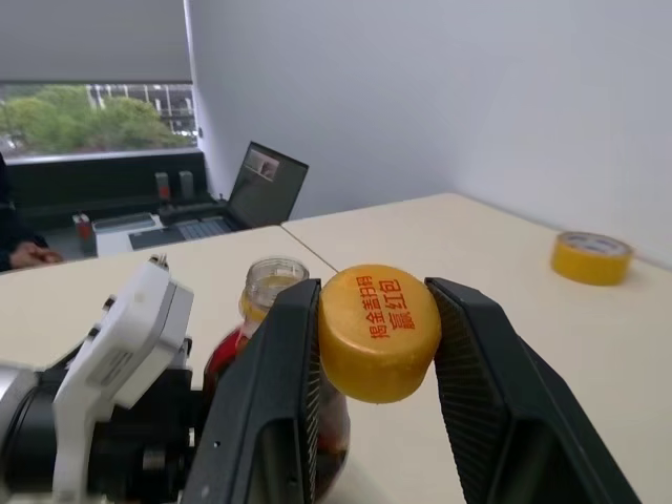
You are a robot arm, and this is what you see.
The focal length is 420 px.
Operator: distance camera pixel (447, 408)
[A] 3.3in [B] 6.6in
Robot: A
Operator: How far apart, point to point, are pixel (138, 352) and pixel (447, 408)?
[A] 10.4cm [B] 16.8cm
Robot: A
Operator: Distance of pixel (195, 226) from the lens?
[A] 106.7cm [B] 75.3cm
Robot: A
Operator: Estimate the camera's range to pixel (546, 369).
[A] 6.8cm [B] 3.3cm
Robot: A
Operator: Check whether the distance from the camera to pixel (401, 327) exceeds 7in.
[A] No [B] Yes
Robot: A
